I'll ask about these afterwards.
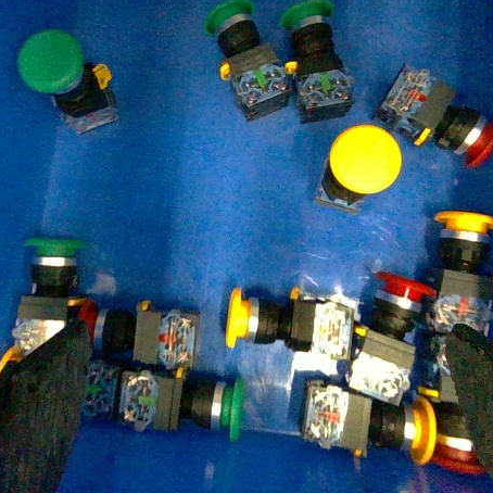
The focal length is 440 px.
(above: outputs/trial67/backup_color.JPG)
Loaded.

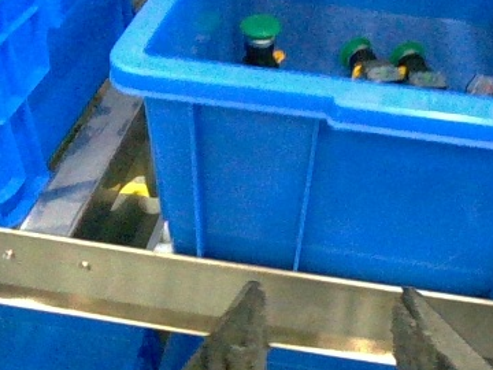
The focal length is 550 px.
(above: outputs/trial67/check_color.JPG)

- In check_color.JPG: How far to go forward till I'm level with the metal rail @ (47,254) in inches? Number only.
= 8.1
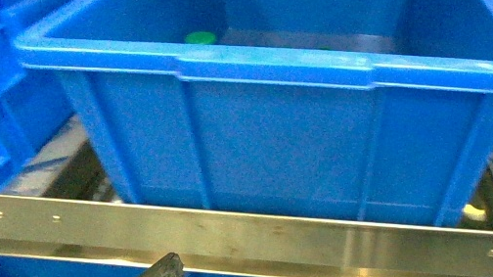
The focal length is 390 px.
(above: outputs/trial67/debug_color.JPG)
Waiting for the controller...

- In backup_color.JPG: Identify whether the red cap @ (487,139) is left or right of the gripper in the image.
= right
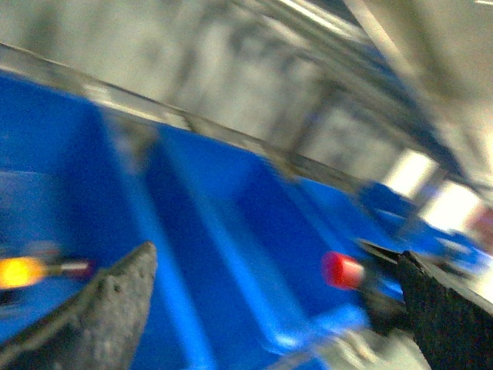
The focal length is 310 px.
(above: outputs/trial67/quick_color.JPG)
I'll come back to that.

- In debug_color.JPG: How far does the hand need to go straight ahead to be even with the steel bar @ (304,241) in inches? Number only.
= 6.6
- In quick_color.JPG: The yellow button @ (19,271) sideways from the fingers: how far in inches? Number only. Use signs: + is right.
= -10.6
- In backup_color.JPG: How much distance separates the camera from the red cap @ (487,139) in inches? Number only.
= 10.6
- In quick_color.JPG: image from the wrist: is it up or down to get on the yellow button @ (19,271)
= down
